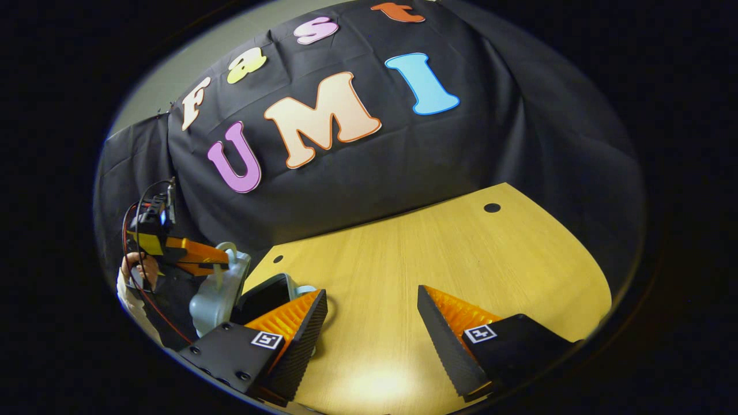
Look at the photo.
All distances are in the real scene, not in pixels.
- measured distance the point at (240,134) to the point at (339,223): 61 centimetres
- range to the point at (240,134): 54 centimetres
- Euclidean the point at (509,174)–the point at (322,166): 73 centimetres
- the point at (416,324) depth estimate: 29 centimetres
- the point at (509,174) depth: 57 centimetres
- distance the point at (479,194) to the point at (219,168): 112 centimetres
